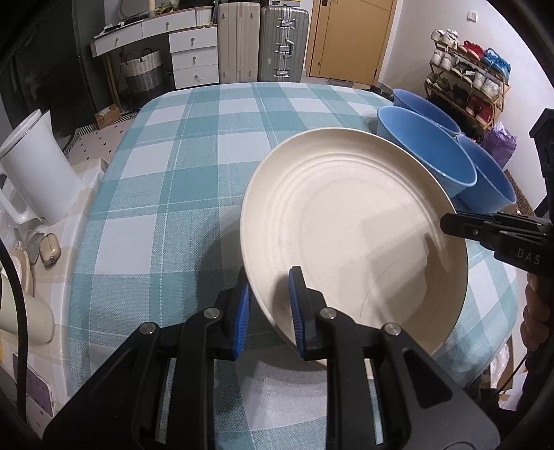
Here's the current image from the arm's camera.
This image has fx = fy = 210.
farthest of the cream plate located at (353, 235) and the point at (149, 69) = point at (149, 69)
lens-to-point at (110, 110) distance (inches) = 54
camera range to the point at (103, 127) (inches) = 55
the point at (219, 226) observed depth (inches) = 10
point-to-point distance the cream plate located at (353, 235)–the point at (110, 110) (inches) = 88
